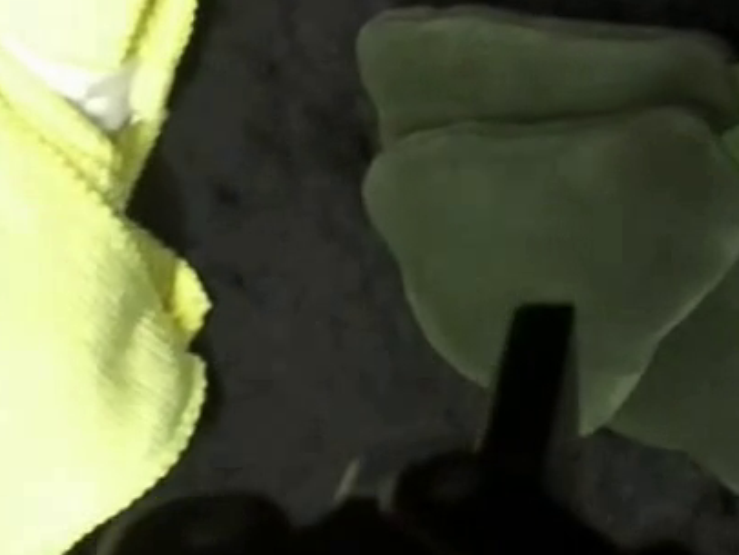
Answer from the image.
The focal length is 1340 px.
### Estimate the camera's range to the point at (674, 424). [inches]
Around 10.6 in.

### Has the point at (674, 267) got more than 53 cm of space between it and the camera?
no

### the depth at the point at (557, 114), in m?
It's about 0.241 m away.

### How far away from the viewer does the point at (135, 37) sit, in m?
It's 0.283 m away.

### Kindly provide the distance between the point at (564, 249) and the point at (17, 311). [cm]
Approximately 11.3 cm.

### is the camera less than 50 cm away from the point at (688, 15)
yes

